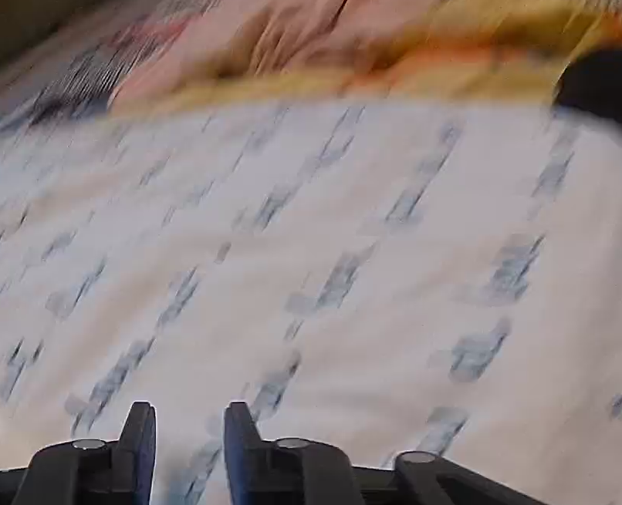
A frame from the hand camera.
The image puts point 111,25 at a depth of 1.32 meters.
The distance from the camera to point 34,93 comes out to 0.99 meters.
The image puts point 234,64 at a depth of 0.53 meters.
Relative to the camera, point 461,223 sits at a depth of 0.22 meters.
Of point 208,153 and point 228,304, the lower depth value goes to point 228,304.
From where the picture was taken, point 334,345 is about 0.19 meters away.
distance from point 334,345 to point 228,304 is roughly 0.05 meters
